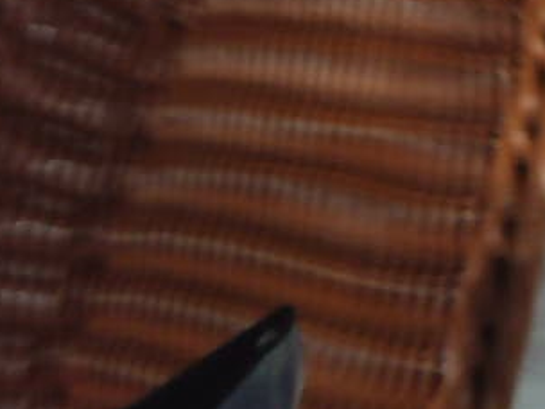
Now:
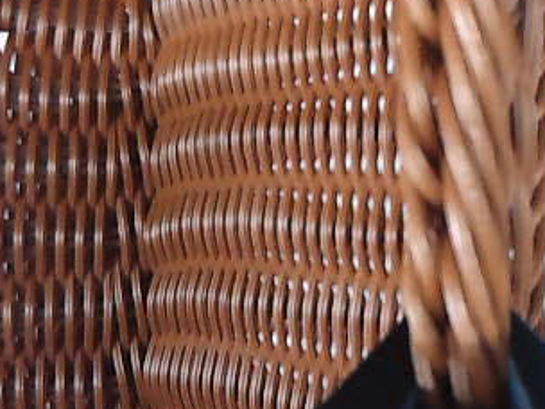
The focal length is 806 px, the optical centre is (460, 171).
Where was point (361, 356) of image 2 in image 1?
on the gripper
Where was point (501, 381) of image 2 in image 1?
moved
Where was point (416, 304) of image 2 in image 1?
moved
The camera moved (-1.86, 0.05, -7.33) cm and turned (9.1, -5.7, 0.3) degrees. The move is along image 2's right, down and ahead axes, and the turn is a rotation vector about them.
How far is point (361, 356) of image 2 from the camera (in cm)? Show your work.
In image 1: it moves with the camera, so can't triangulate
Depth by eye ≈ 10.9 cm
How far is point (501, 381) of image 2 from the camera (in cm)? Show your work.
In image 1: it moved, so can't triangulate
Depth by eye ≈ 11.3 cm
